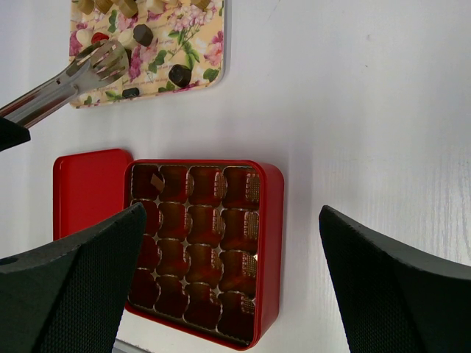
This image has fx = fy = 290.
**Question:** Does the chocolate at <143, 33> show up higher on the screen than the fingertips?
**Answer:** Yes.

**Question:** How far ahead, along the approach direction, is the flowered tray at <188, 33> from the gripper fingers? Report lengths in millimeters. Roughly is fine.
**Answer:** 302 millimeters.

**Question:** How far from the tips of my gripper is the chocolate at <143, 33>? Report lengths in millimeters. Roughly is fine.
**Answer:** 345 millimeters.

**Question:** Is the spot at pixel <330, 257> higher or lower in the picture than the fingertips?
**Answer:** Lower.

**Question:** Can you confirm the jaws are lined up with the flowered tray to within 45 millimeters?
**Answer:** No.

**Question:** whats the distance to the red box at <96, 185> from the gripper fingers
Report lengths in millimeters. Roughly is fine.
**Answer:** 382 millimeters.

